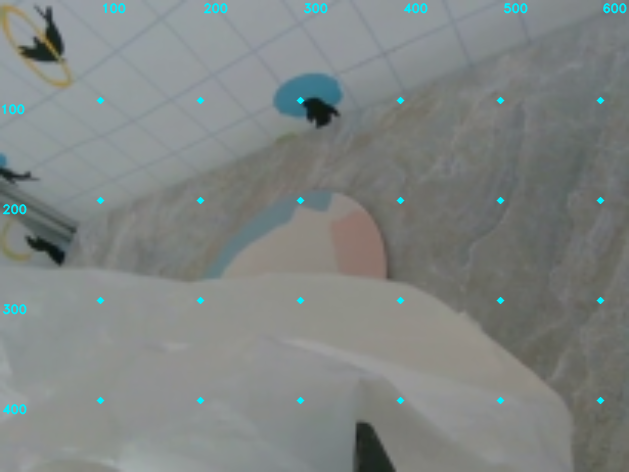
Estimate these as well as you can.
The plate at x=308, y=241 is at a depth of 52.0 cm.
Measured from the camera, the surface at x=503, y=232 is 39.5 cm away.
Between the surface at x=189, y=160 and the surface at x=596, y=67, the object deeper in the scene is the surface at x=189, y=160.
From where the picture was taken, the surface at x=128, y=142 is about 73.1 cm away.
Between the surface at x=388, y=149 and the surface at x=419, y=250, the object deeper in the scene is the surface at x=388, y=149.
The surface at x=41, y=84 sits 65.5 cm from the camera.
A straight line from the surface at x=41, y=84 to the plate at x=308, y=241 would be 41.0 cm long.
